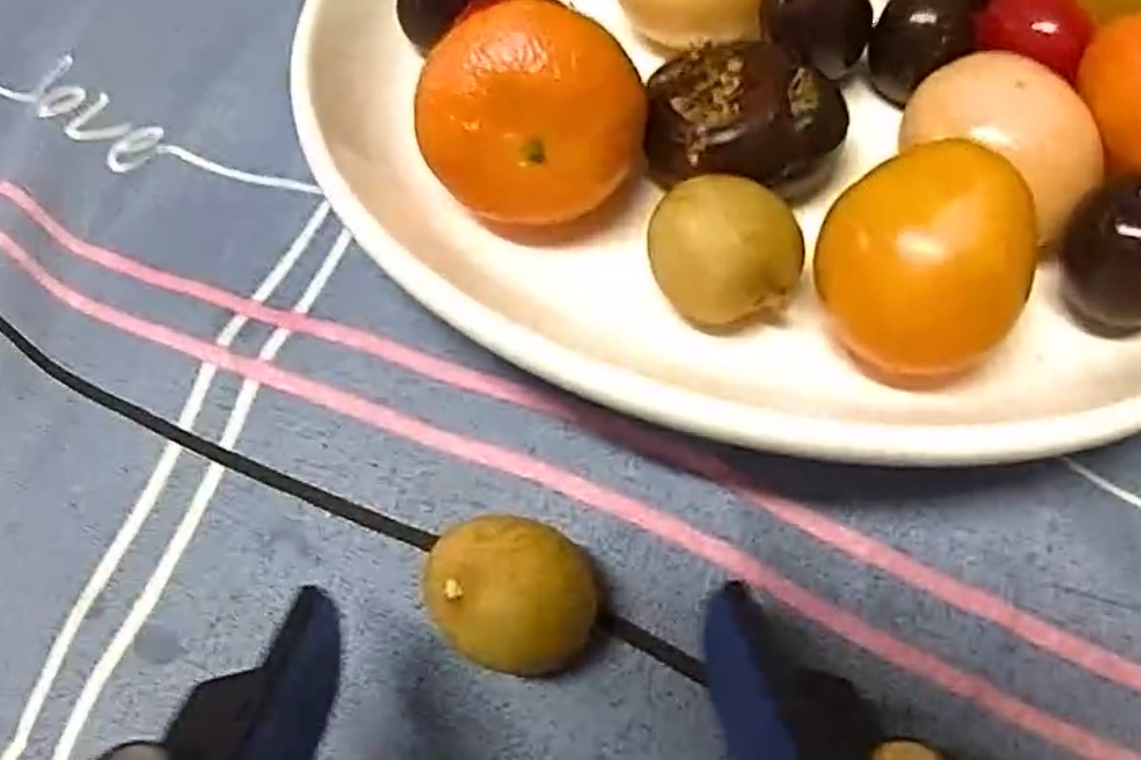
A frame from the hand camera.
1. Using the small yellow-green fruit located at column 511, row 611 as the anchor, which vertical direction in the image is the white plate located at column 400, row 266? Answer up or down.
up
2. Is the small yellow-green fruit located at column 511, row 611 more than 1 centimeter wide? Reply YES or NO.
YES
